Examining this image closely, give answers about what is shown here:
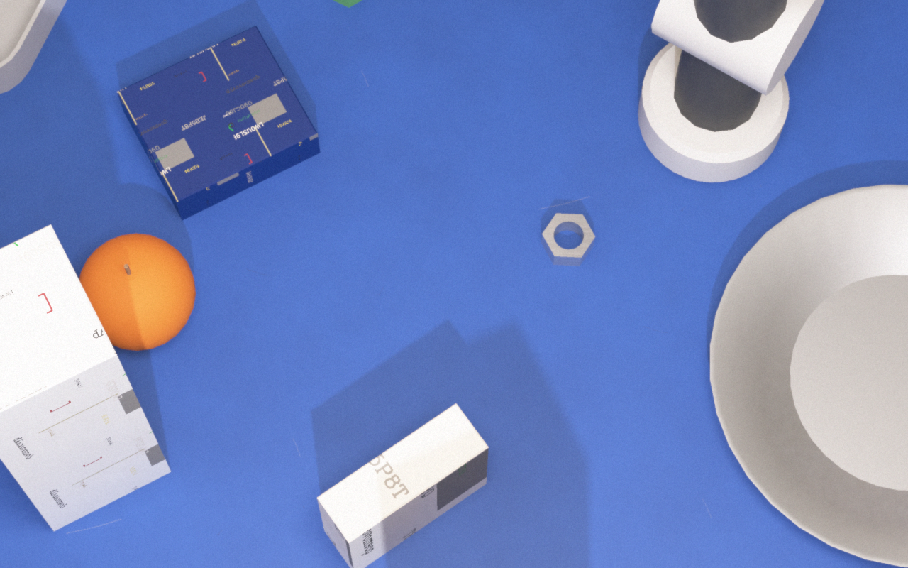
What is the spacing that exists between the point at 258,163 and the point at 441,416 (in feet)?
0.642

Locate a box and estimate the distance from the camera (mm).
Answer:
(404, 488), 1057 mm

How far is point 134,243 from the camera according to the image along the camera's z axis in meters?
1.122

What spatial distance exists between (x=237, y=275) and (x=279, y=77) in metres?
0.114

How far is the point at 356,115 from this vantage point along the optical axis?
47.56 inches

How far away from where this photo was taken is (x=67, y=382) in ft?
3.105

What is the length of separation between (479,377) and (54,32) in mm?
324

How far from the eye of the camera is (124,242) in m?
1.124

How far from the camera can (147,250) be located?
1120mm

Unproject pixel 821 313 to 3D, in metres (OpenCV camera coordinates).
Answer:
(0.203, 0.016, 1.162)

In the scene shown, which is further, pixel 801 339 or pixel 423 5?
pixel 423 5

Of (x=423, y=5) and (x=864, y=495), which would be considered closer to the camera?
(x=864, y=495)

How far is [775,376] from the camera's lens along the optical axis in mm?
1146

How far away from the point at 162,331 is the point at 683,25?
1.044 feet

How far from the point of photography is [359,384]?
3.779 feet

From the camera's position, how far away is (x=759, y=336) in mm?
1149

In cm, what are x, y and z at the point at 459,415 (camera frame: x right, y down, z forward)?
(0.3, 6.7, 107.0)
